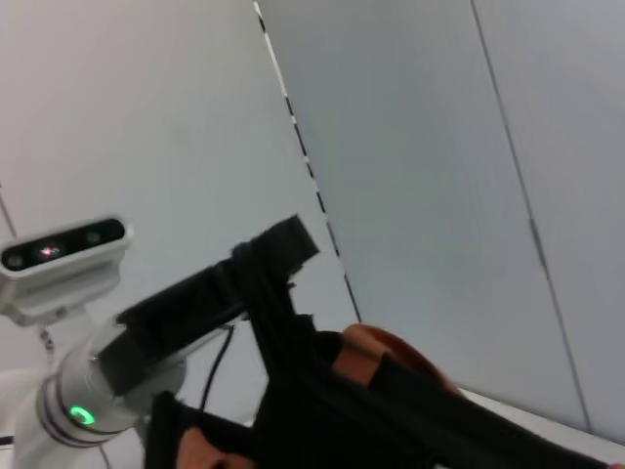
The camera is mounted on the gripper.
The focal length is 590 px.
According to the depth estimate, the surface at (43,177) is seventy-eight centimetres from the camera.
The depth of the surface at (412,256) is eighty-one centimetres.
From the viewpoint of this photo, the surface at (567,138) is fifty-four centimetres away.
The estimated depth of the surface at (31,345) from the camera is seventy-eight centimetres.
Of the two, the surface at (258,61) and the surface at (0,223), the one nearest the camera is the surface at (0,223).
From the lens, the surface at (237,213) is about ninety centimetres away.
